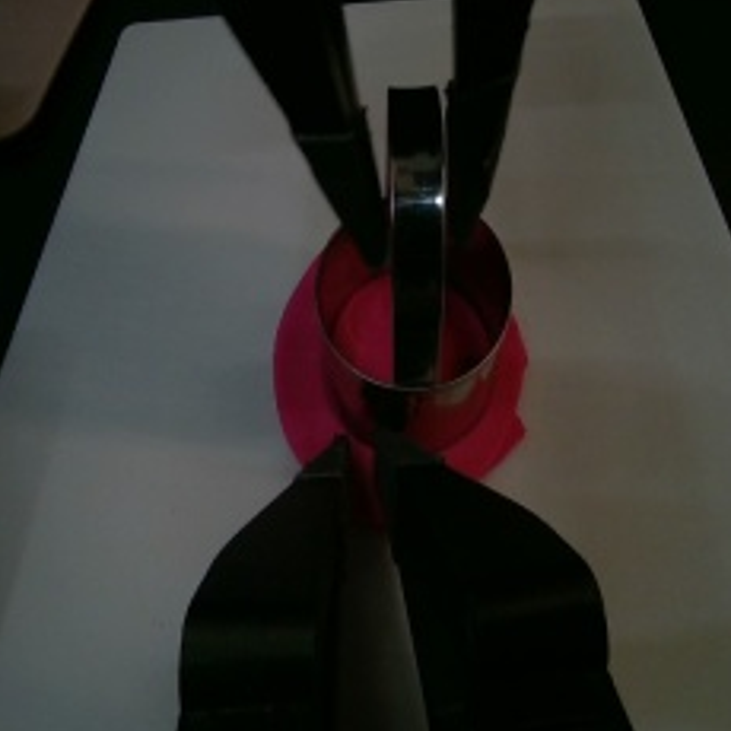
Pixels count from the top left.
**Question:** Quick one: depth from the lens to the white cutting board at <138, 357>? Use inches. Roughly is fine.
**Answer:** It's roughly 7 in from the lens.

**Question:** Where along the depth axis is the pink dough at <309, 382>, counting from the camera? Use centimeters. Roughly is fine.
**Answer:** The pink dough at <309, 382> sits about 15 cm away.

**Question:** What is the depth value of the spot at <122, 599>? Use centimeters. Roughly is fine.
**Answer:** It's 14 cm away.

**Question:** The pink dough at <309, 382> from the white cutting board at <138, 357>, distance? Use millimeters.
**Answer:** ~73 mm

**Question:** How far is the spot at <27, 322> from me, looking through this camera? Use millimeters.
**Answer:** Around 188 mm.

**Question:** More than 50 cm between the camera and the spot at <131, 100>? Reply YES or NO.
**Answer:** NO

